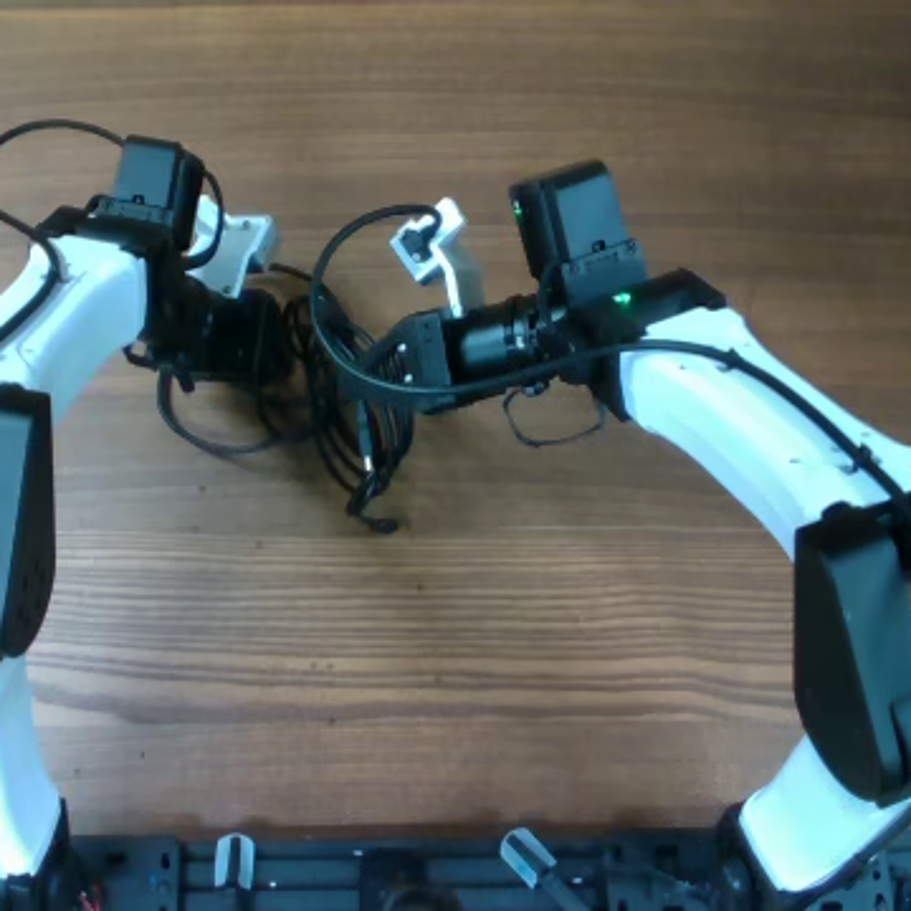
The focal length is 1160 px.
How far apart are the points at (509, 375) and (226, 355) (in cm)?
21.8
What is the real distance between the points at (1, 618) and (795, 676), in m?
0.349
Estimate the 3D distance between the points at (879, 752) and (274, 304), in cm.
51.6
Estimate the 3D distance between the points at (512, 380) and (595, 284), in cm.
9.0
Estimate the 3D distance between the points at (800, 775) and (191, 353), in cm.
47.5
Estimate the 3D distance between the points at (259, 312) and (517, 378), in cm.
20.3
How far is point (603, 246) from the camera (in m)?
0.678
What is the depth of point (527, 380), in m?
0.741
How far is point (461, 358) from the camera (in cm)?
74.2
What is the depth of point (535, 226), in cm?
70.0
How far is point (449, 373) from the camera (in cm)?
72.4
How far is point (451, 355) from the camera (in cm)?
72.7
